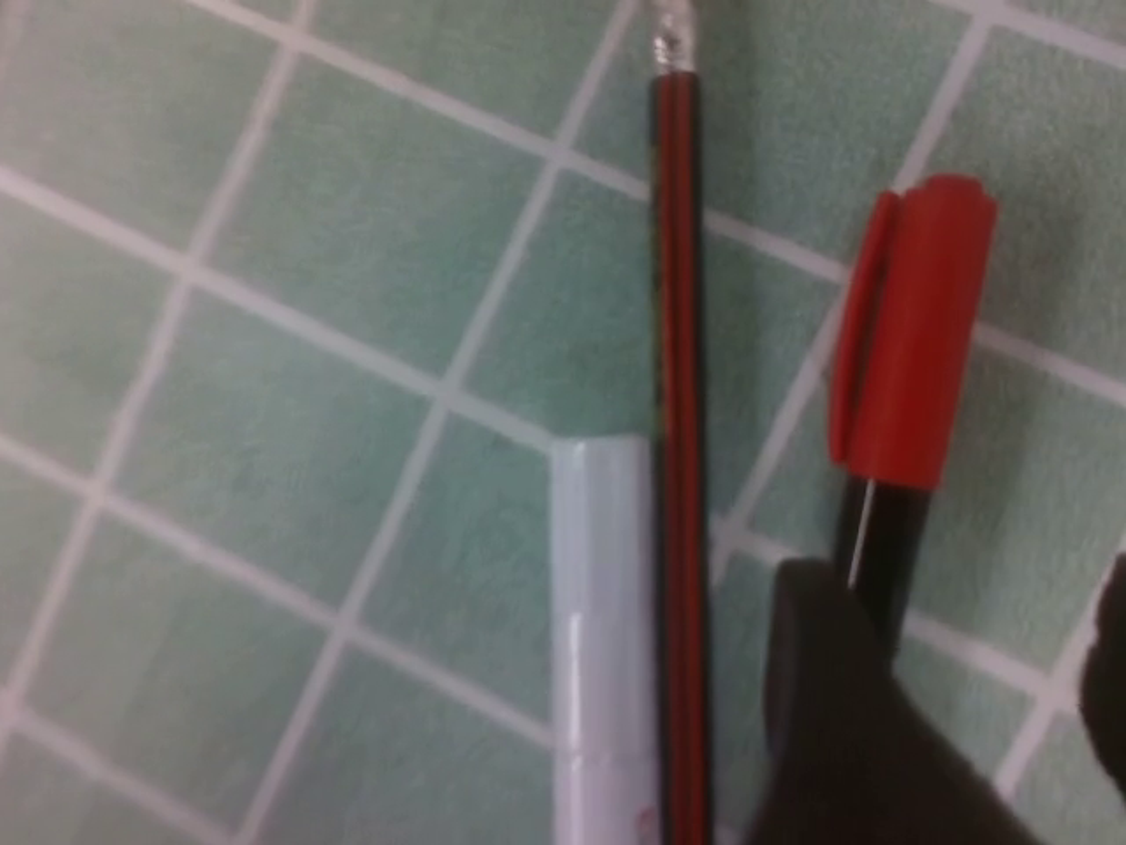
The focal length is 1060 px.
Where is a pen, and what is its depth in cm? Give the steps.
Location: (924, 254)
Opposite edges: (832, 395), (952, 420)
Apparent size = sqrt((952 - 832)**2 + (420 - 395)**2) = 123 px
Actual size ~ 1.7 cm
Depth = focal length * actual size / apparent size = 1060 * 1.7 / 123 = 14.7 cm
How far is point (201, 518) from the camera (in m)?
0.188
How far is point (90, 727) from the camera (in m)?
0.192
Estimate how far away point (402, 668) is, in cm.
18.0
